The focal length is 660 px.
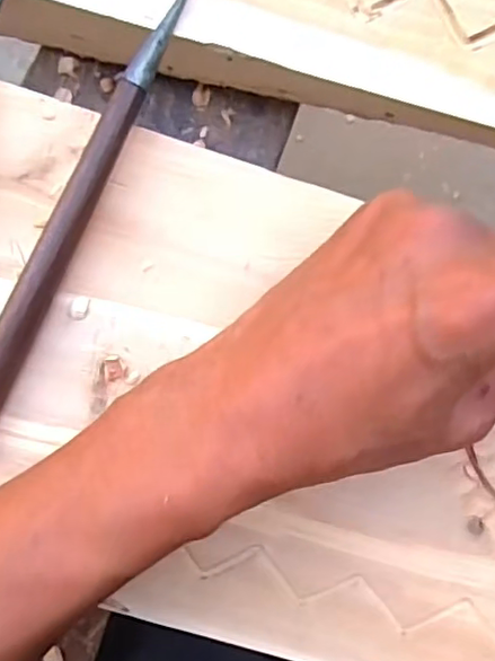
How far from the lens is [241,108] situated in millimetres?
346

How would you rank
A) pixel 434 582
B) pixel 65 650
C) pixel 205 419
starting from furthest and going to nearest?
pixel 65 650, pixel 434 582, pixel 205 419

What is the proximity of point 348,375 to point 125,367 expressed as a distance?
0.120 metres

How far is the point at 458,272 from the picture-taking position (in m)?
0.181

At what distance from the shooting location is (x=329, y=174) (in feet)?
2.953

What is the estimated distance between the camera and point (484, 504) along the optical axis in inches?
11.01

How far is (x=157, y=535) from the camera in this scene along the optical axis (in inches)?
8.06

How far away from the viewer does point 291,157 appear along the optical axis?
900mm

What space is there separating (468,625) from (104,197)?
0.779 ft

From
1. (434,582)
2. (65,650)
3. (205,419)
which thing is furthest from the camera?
(65,650)

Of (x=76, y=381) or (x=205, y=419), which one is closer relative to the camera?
(x=205, y=419)

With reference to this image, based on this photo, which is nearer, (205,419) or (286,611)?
(205,419)

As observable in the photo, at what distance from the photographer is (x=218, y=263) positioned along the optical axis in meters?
0.285

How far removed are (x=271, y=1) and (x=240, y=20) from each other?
14mm

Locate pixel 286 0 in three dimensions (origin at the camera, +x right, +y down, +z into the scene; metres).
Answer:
(0.015, -0.133, 0.279)

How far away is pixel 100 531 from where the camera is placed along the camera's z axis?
209 mm

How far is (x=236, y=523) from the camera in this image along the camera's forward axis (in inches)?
10.93

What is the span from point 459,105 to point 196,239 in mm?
118

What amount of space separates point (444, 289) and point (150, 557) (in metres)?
0.121

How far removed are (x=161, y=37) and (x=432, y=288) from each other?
16.3 cm

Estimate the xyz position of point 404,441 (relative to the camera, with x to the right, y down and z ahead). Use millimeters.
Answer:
(47, 34, 200)

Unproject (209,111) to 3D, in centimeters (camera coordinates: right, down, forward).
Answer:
(-2.0, -11.2, 34.7)
